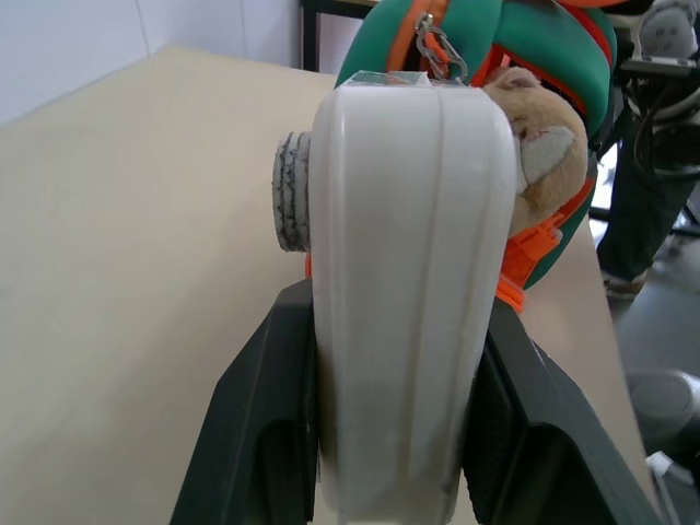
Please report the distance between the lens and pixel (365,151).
About 5.6 cm
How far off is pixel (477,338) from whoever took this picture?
About 6.1 cm
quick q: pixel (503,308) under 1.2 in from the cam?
No
